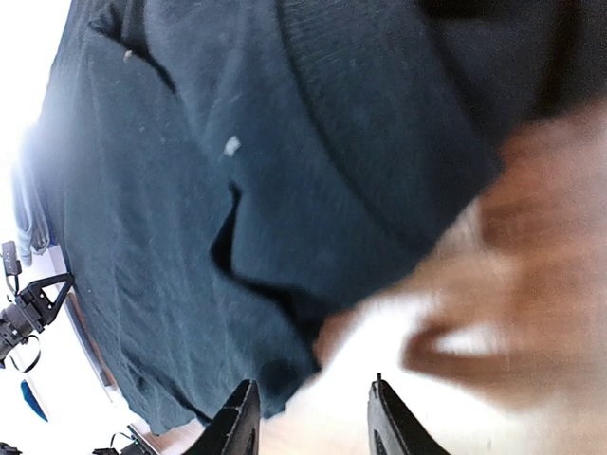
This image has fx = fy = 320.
Tell me how much more distant pixel (x=82, y=176) is than pixel (x=421, y=369). Use cm. Reply in plain English.
Answer: The extra depth of pixel (x=82, y=176) over pixel (x=421, y=369) is 15.9 centimeters.
Determine whether pixel (x=484, y=417) or pixel (x=309, y=394) is closer to the camera. Reply in plain English.
Answer: Of pixel (x=484, y=417) and pixel (x=309, y=394), nearest the camera position is pixel (x=484, y=417).
What's the range from the camera to pixel (x=149, y=432)? Use cm. Reply in plain English.
Answer: Seen from the camera, pixel (x=149, y=432) lies at a depth of 46.5 centimeters.
I'd like the distance from the camera to pixel (x=492, y=371). Use cm. Reply in plain English.
Answer: The picture puts pixel (x=492, y=371) at a depth of 7.7 centimeters.
Guess how far pixel (x=332, y=408) is from the lens. Use cm. Reply in plain English.
Answer: Looking through the camera, pixel (x=332, y=408) is about 12.2 centimeters away.
Estimate the real-world distance between pixel (x=82, y=176) and pixel (x=332, y=408). Use cm. Reply in plain English.
Answer: Measured in 3D, the distance from pixel (x=82, y=176) to pixel (x=332, y=408) is 28.6 centimeters.
Checking: how far is pixel (x=492, y=371) from pixel (x=421, y=369)? Use cm. Reply in plain English.
Answer: The segment joining pixel (x=492, y=371) and pixel (x=421, y=369) has a length of 2.3 centimeters.
